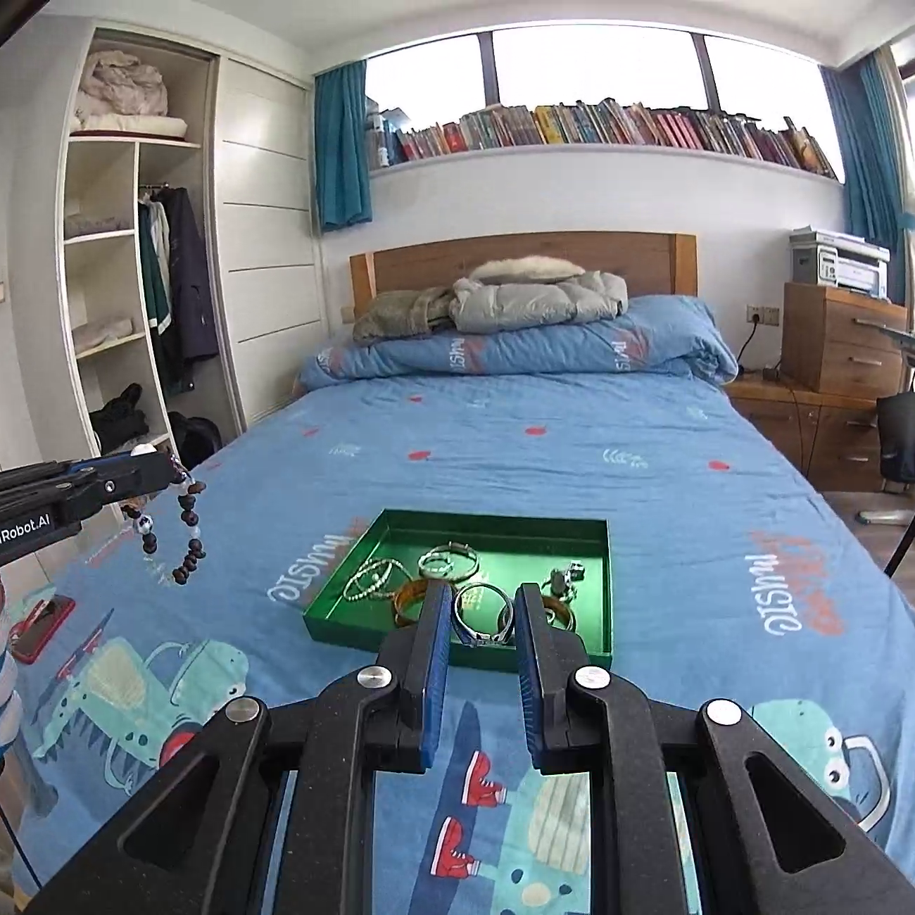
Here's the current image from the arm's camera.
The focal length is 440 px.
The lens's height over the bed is 32.0 cm.
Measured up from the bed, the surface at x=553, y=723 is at 24.9 cm.
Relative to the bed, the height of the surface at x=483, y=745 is 0.0 cm.
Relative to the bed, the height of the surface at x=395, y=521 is 2.0 cm.
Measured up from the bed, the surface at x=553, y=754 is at 24.8 cm.
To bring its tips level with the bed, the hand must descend 23.1 cm.
